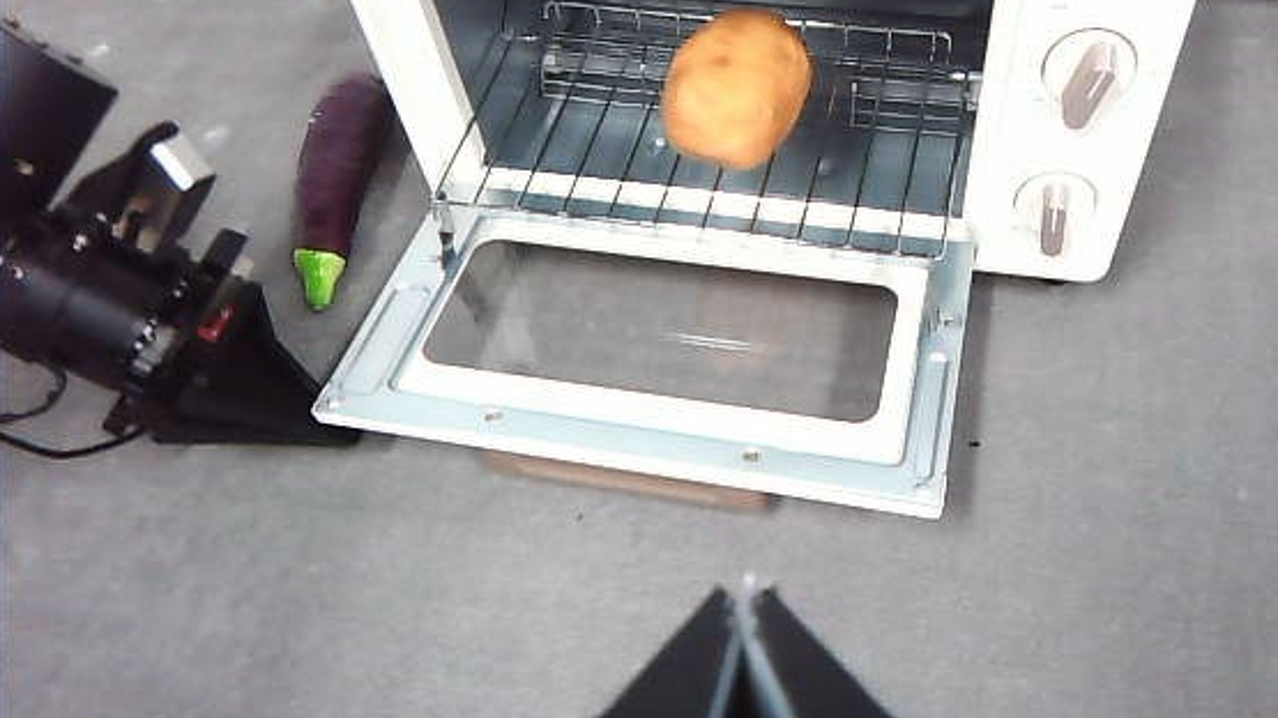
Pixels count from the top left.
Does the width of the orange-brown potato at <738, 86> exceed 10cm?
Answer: no
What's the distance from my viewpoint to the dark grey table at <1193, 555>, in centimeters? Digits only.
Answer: 46.7
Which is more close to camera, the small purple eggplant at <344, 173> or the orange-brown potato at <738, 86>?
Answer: orange-brown potato
